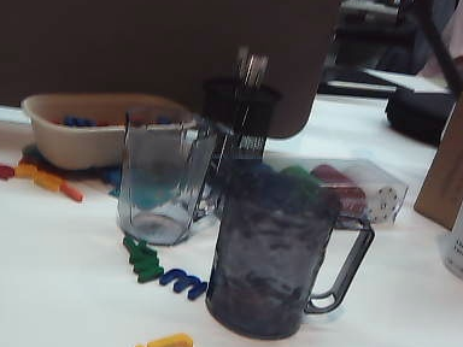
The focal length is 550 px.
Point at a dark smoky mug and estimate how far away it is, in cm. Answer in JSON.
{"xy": [281, 217], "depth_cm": 34.4}
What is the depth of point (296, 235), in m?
0.348
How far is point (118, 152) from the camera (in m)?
0.574
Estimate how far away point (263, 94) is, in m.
0.625
